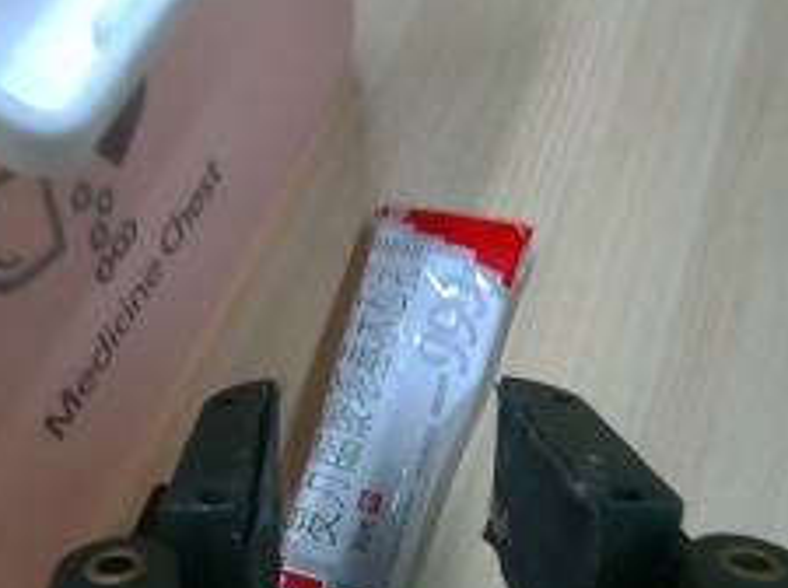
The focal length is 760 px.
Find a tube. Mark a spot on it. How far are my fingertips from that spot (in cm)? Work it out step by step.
Where the fingertips would meet: at (393, 436), depth ≈ 11.4 cm
Tube: at (446, 267), depth ≈ 14.6 cm
Ahead = object depth − fingertip depth = 14.6 − 11.4 = 3.2 cm
Right of the fingertips ≈ 1.3 cm
Down from the fingertips ≈ -3.0 cm
Total distance = √(ahead² + right² + down²) = √(3.2² + 1.3² + (-3.0)²) = 4.6 cm
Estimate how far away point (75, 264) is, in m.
0.11
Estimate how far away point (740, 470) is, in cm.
13.9
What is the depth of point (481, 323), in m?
0.14
